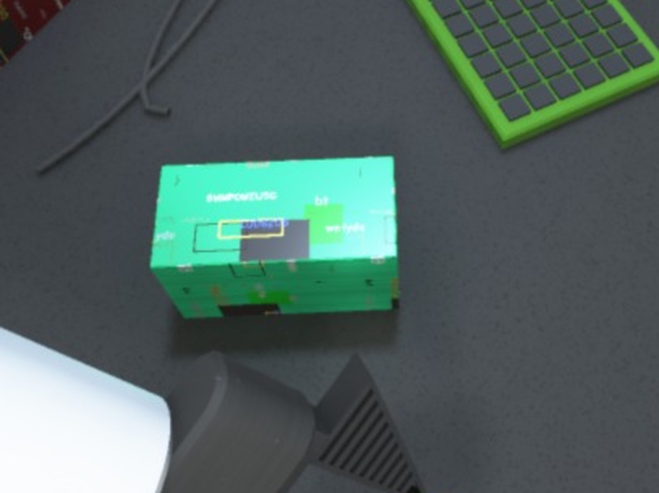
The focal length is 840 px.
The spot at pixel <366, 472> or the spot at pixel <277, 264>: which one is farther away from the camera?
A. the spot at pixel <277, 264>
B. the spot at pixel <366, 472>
A.
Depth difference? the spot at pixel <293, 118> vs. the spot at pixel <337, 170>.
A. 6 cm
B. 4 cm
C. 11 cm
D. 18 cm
C.
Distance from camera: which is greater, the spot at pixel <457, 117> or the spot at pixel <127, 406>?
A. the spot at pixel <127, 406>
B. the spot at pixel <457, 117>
B.
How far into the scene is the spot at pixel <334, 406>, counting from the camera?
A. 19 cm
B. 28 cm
B.
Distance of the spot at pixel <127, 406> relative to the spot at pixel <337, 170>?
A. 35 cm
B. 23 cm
B.
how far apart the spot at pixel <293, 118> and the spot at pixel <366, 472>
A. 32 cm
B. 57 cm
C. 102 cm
A.
